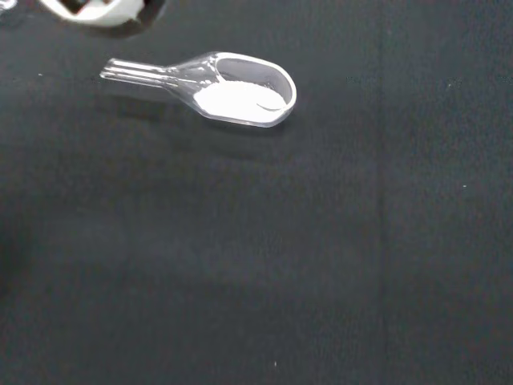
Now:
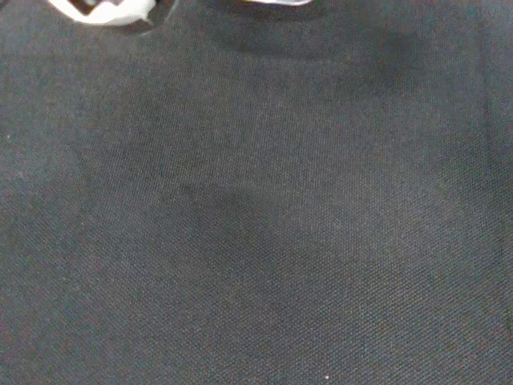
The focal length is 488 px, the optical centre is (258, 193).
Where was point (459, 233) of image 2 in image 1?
[362, 277]
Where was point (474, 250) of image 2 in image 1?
[371, 288]
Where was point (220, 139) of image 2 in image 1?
[214, 212]
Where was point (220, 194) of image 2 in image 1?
[213, 249]
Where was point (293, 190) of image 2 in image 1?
[260, 247]
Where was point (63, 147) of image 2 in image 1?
[112, 215]
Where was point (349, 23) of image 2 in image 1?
[301, 137]
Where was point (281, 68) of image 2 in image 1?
[255, 166]
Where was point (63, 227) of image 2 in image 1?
[113, 268]
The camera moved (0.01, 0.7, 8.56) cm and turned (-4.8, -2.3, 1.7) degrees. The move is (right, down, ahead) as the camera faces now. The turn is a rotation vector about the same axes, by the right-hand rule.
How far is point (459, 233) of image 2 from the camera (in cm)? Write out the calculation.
Match in image 1: (362, 277)
Lens distortion: small
With the camera's turn undone = (362, 277) rotated by (4.8, 2.3, -1.7) degrees = (383, 233)
Shift in x = 383 − 459 = -76 px
Pixels from centre = 383 − 258 = 125 px
Depth = (focal length × move right − pixels from centre × move ahead) ÷ shift = (488 × 0.01 − 125 × 8.56) ÷ (-76) = (4.88 − 1070) ÷ (-76) = -1065.12 ÷ (-76) = 14.0 cm
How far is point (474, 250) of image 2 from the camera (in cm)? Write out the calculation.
Match in image 1: (371, 288)
Lens distortion: small
With the camera's turn undone = (371, 288) rotated by (4.8, 2.3, -1.7) degrees = (392, 243)
Shift in x = 392 − 474 = -82 px
Pixels from centre = 392 − 258 = 134 px
Depth = (focal length × move right − pixels from centre × move ahead) ÷ shift = (488 × 0.01 − 134 × 8.56) ÷ (-82) = (4.88 − 1147.04) ÷ (-82) = -1142.16 ÷ (-82) = 13.9 cm
